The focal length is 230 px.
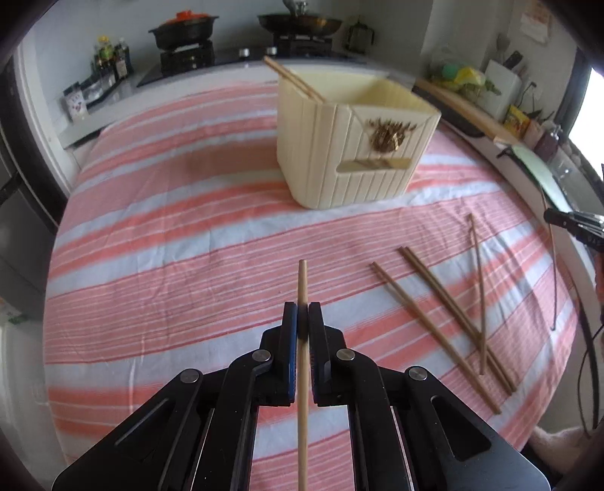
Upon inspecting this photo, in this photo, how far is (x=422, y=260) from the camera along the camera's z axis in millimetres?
230

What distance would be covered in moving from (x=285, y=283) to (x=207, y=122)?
0.342 m

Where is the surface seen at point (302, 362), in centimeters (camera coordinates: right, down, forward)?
(0.2, 6.0, 11.3)

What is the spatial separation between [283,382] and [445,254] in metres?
0.250

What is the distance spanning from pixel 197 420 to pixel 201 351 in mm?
128

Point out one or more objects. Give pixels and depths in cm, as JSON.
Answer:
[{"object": "striped tabletop", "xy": [170, 264], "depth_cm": 20.1}]

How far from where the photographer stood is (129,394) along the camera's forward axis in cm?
12.9

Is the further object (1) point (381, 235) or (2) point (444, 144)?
(2) point (444, 144)

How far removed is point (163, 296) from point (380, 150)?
24.6cm

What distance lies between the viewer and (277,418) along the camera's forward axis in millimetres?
141

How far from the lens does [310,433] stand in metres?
0.135

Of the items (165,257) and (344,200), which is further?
(344,200)

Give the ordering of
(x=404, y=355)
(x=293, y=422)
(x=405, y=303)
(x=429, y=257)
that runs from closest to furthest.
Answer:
(x=293, y=422), (x=404, y=355), (x=405, y=303), (x=429, y=257)

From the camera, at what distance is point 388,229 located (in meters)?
0.247

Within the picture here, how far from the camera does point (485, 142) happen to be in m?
0.378

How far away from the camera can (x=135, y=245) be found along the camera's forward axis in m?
0.207

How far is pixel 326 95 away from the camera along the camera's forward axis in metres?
0.248

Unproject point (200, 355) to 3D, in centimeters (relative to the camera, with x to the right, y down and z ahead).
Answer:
(-7.9, 8.4, 16.1)
